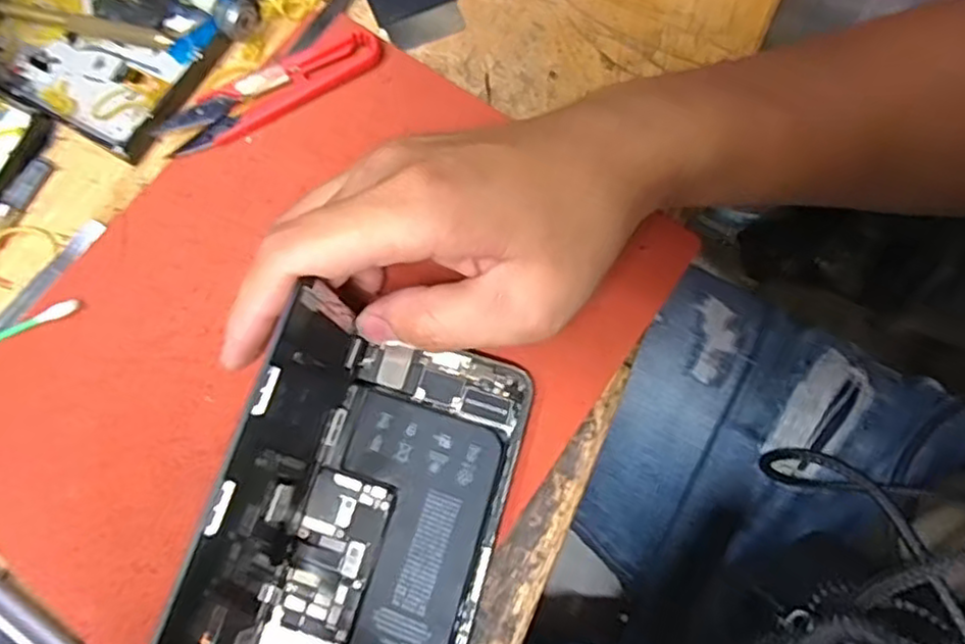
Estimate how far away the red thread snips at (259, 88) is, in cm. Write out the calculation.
Edge pixels: (169, 155), (383, 43)
Actual size ≈ 10.6 cm
Apparent size = √((383 − 169)² + (155 − 43)²) = 242 px
Focal length ≈ 700 px
Depth = focal length × actual size ÷ apparent size = 700 × 10.6 ÷ 242 = 30.7 cm
